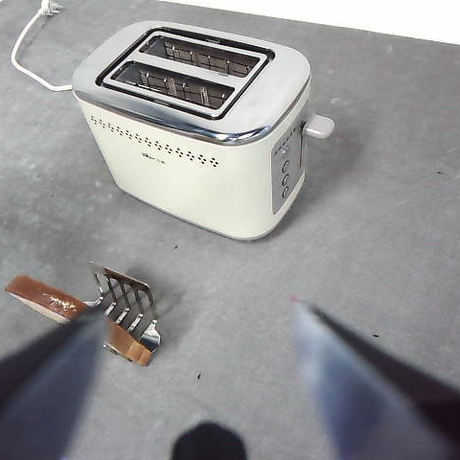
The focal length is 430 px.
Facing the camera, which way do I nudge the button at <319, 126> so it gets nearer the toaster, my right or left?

right

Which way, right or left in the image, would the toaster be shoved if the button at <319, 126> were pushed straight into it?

left

